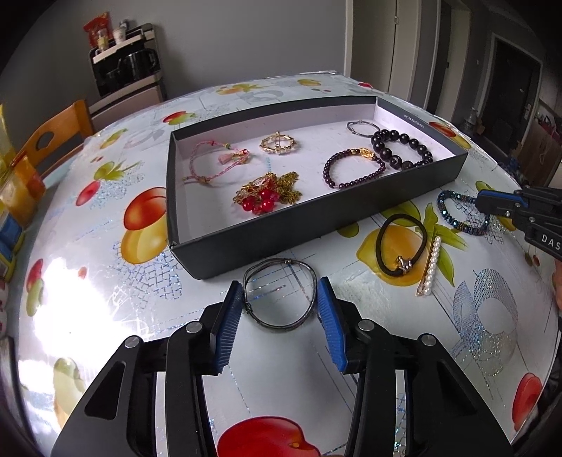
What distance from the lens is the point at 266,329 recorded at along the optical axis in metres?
0.114

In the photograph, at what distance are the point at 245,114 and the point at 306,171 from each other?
10.4cm

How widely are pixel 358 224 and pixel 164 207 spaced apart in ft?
0.563

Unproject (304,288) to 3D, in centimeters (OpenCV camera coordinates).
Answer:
(1.4, 3.4, 13.0)

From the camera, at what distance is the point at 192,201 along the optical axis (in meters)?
0.180

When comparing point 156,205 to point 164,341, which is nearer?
point 164,341

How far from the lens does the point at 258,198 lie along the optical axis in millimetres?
164

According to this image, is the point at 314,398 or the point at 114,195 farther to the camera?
the point at 114,195

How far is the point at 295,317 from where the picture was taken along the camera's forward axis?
118 millimetres

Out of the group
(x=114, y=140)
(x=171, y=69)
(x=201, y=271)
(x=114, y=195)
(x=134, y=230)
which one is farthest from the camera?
(x=171, y=69)

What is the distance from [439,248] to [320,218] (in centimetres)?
10.5

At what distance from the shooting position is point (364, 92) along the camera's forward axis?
1.325 ft

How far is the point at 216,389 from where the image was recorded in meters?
0.092

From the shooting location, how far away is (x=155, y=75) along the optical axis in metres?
0.650

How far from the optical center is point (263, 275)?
13.6 cm

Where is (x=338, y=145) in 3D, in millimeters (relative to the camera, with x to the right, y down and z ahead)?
(65, -99, 227)

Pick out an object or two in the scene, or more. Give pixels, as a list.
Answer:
- wire bangle (279,294)

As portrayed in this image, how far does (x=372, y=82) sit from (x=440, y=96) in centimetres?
142.2
